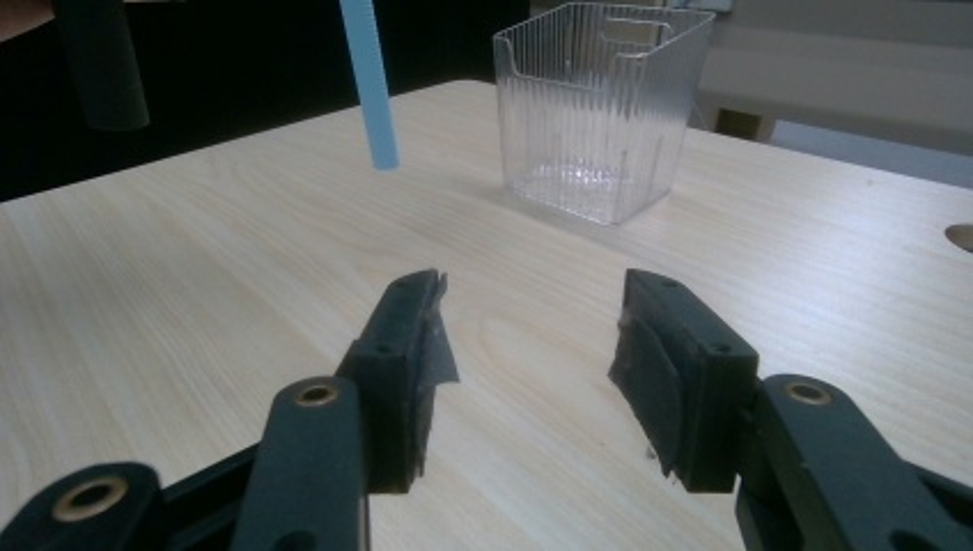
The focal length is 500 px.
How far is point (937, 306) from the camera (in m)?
0.253
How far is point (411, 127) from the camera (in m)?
0.486
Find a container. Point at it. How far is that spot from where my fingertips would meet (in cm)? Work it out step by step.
Where the fingertips would meet: at (525, 304), depth ≈ 11.2 cm
Container: at (616, 74), depth ≈ 27.0 cm
Ahead = object depth − fingertip depth = 27.0 − 11.2 = 15.8 cm
Right of the fingertips ≈ 6.2 cm
Down from the fingertips ≈ -11.5 cm
Straight-line distance = √(ahead² + right² + down²) = √(15.8² + 6.2² + (-11.5)²) = 20.5 cm
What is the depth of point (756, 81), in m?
1.496
